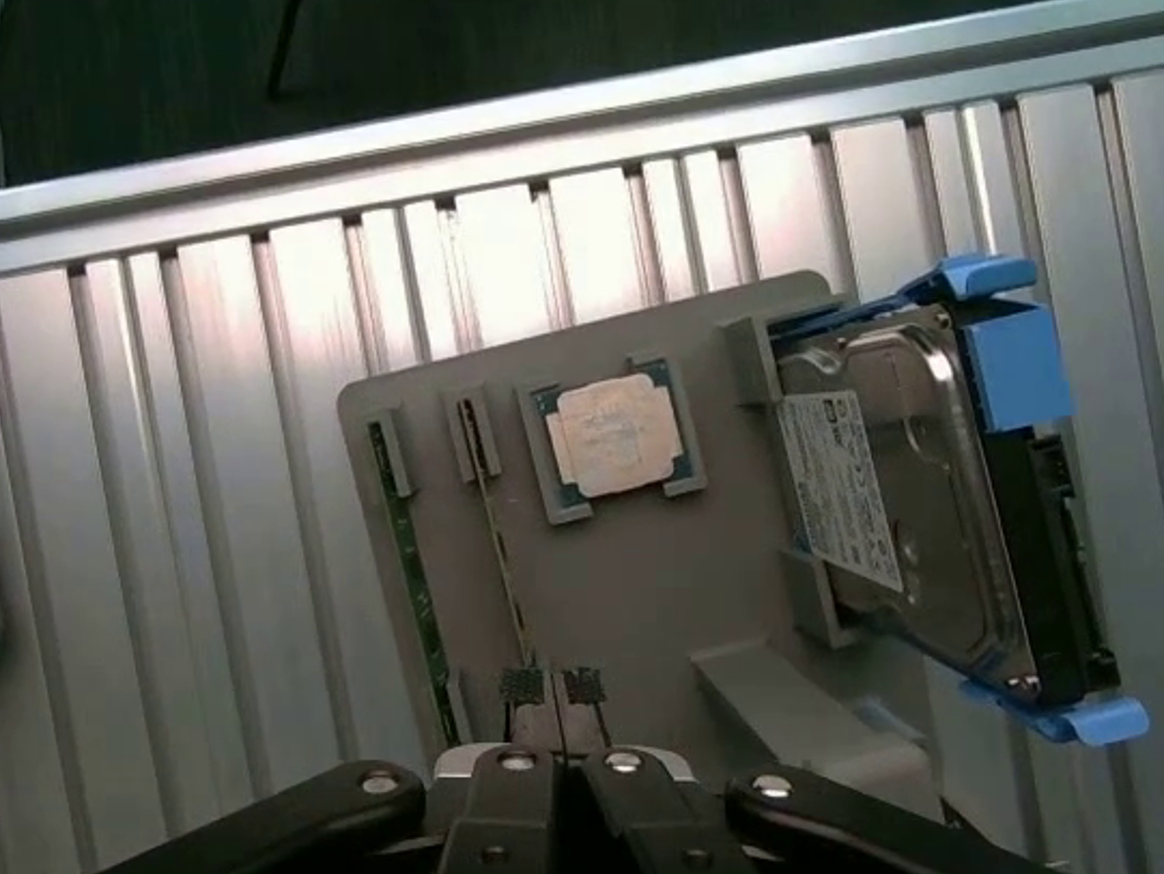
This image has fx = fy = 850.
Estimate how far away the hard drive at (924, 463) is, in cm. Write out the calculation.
Actual span ~ 10.0 cm
Endpoints: (888, 318), (978, 681)
Span in pixels = sqrt((978 - 888)**2 + (681 - 318)**2) = 374 px
Depth = focal length * actual span / span in pixels = 850 * 10.0 / 374 = 22.7 cm
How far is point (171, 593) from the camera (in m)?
0.357
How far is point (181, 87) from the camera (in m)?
1.178
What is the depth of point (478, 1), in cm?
116.4
